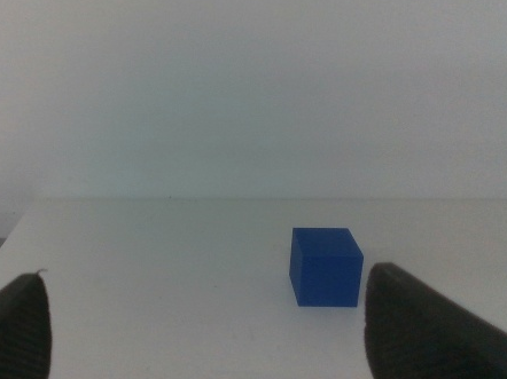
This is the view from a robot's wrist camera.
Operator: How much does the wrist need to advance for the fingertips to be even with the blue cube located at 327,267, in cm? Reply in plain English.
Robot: 27.8 cm from the fingertips.
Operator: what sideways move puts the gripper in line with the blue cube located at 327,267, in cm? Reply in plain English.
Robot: From here, 11.1 cm to the right.
